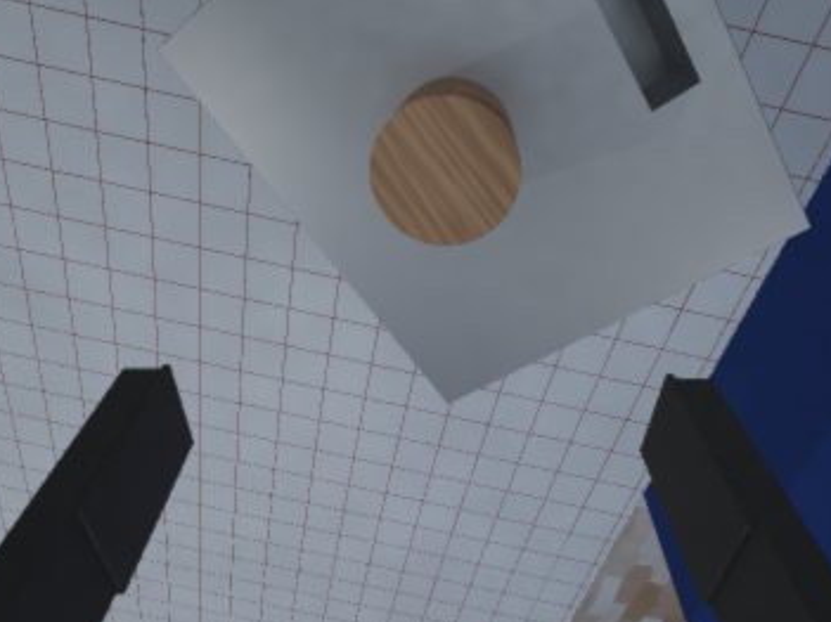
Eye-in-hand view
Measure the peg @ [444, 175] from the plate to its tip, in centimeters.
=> 4.8cm
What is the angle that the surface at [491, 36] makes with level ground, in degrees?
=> 0 deg
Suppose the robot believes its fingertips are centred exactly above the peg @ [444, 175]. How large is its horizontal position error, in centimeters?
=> 2.0cm
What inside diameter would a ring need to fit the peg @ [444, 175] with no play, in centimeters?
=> 5.0cm
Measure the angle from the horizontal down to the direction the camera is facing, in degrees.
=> 60 deg
